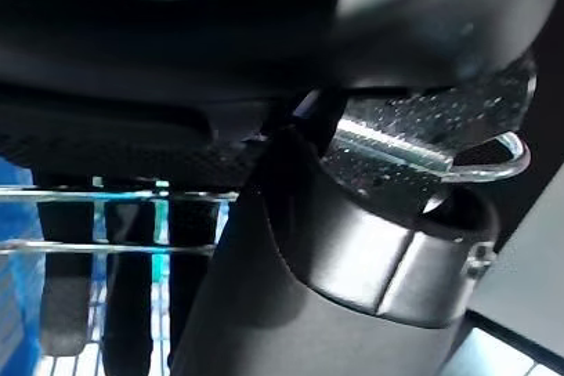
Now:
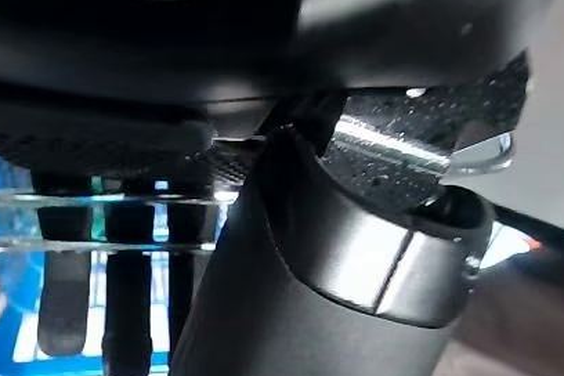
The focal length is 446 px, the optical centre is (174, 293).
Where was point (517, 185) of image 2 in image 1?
[562, 326]
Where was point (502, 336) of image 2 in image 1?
out of view
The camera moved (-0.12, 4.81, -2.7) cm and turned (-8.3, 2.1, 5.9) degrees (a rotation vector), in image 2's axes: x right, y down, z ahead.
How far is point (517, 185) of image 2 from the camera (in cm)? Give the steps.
In image 1: (562, 326)
Lens distortion: small
Corrected for the turn = (562, 326) rotated by (8.3, -2.1, -5.9) degrees = (534, 223)
Parallax in y = 223 - 185 = 38 px
Pixels from centre = 223 - 293 = -70 px
Depth = (focal length * move down - pixels from centre * move ahead) / parallax = (446 * 4.81 - (-70) * (-2.7)) / 38 = (2145.26 - 189) / 38 = 1956.26 / 38 = 51.5 cm
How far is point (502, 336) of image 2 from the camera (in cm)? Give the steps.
In image 1: out of view, so can't triangulate
Depth by eye: about 71.1 cm
